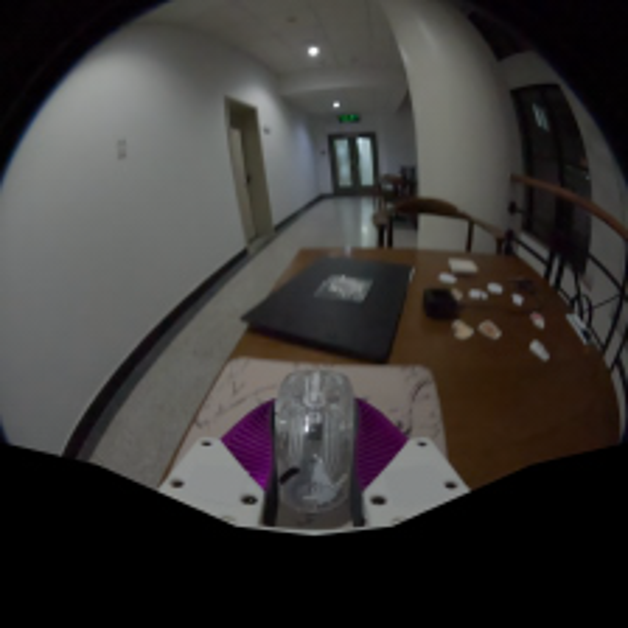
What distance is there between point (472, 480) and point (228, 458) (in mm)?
210

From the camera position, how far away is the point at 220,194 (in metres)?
2.23

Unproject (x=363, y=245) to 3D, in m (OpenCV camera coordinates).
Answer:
(0.626, -0.874, 3.042)

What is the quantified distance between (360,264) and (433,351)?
0.952 ft

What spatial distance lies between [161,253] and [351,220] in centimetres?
344.6

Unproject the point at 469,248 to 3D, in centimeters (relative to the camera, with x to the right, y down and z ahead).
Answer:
(86.1, -36.1, 113.0)

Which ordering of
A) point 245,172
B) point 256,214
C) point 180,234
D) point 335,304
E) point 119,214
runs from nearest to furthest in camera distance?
point 335,304 → point 119,214 → point 180,234 → point 245,172 → point 256,214

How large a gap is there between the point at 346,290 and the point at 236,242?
2629 millimetres

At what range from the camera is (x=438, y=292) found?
0.36 meters

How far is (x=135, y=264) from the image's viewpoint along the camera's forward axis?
136.7 cm

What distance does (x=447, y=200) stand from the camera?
4.301 feet

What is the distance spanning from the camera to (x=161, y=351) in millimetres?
1595

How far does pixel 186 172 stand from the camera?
5.394 feet

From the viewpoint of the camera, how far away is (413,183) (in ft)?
13.70

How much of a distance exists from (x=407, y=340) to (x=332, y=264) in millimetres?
277

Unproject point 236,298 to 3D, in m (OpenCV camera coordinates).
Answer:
(-0.702, -0.132, 2.147)

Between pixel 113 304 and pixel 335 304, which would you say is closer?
pixel 335 304

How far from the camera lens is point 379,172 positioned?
5.64 metres

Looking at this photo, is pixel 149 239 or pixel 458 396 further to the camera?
pixel 149 239

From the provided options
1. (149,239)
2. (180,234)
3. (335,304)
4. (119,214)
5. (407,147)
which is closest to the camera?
(335,304)

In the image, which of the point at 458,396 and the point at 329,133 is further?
the point at 329,133

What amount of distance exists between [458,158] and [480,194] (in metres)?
0.26

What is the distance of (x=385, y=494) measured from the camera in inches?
2.90
